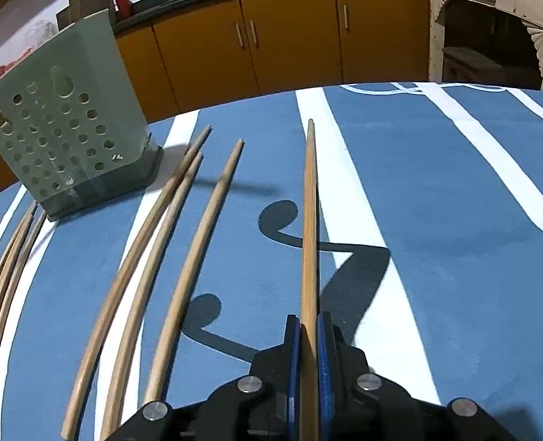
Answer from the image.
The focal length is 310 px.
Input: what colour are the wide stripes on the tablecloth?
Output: white
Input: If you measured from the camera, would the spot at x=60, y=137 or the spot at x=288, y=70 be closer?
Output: That's the spot at x=60, y=137.
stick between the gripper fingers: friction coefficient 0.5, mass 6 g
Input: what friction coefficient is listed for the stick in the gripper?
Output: 0.5
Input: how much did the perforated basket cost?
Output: can't tell from the photo
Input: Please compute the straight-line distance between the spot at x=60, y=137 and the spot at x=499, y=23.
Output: ~1633 mm
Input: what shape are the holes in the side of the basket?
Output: Most of them are round.
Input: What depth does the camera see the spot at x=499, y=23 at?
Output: 904 mm, roughly.
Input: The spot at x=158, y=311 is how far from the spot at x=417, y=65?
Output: That's roughly 1475 mm.
